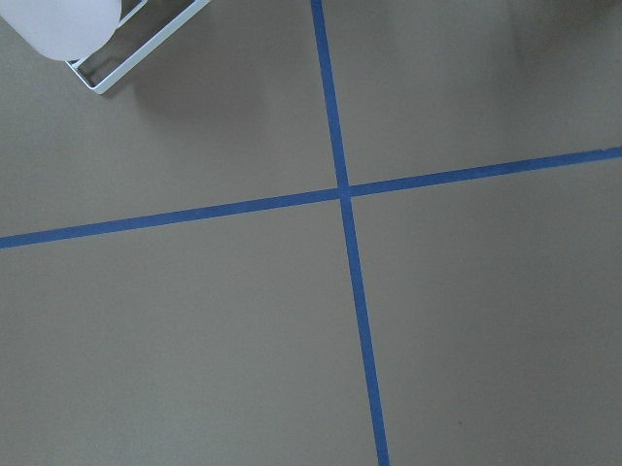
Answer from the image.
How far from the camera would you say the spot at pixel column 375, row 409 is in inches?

15.9 in

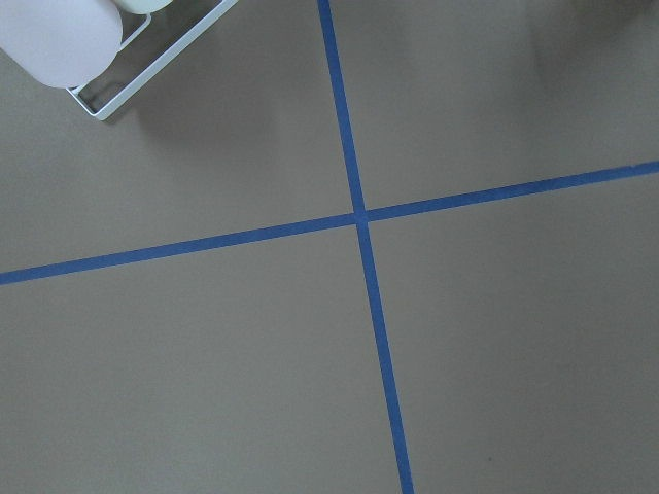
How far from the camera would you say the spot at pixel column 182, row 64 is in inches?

16.1 in

